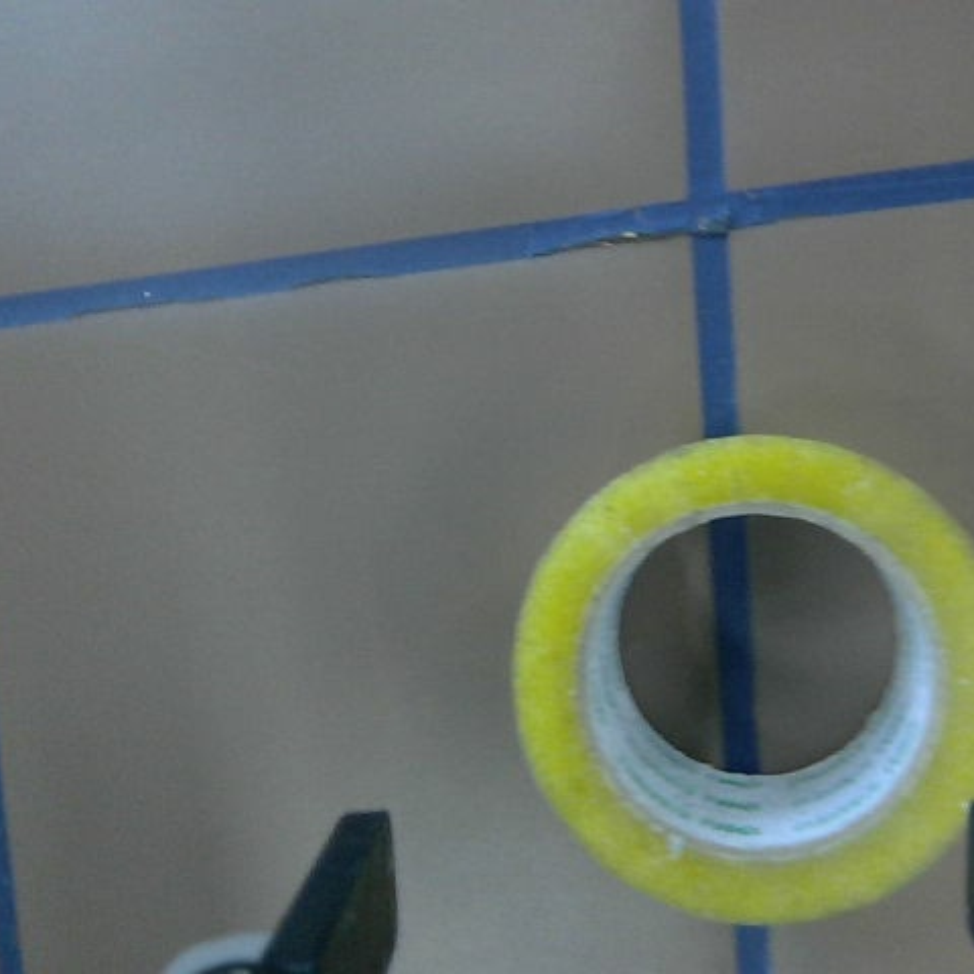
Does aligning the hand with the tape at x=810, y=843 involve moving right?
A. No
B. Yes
B. Yes
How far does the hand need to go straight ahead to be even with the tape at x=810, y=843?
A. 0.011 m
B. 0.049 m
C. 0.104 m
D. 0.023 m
B. 0.049 m
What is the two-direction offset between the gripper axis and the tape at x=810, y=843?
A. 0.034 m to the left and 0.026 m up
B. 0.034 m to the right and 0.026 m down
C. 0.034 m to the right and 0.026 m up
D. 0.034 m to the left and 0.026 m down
B. 0.034 m to the right and 0.026 m down
